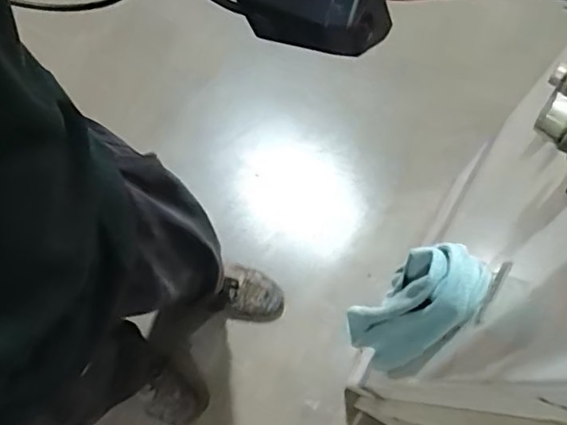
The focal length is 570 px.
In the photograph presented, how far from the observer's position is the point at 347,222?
4.471 feet

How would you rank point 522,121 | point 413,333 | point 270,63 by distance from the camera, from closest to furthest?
1. point 413,333
2. point 522,121
3. point 270,63

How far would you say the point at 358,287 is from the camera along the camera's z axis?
1.323m

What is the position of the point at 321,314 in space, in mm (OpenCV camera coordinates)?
(87, 232, 1298)

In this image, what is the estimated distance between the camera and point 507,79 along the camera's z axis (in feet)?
4.049

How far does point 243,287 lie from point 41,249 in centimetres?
95.8

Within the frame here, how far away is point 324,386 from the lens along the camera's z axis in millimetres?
1274

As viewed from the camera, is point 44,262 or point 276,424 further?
point 276,424

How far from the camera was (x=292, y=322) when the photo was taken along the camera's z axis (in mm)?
1305

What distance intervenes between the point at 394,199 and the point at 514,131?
31.9cm

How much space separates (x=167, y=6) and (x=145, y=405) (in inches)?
37.18

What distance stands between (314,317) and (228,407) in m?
0.280

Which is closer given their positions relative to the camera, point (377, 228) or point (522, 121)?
point (522, 121)

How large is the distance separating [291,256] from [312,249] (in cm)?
5.4

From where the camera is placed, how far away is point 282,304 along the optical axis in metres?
1.312

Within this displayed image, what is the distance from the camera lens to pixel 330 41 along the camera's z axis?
0.244m

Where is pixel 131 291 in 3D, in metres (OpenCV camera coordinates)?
(-0.147, 0.076, 0.559)

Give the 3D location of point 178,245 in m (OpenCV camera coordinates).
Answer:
(-0.123, 0.039, 0.676)

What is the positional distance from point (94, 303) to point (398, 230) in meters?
0.941

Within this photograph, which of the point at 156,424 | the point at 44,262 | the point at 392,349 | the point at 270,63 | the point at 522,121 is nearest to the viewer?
the point at 44,262

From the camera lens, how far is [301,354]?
1294 mm

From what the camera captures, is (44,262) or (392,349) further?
(392,349)

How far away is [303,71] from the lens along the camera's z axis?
4.565ft
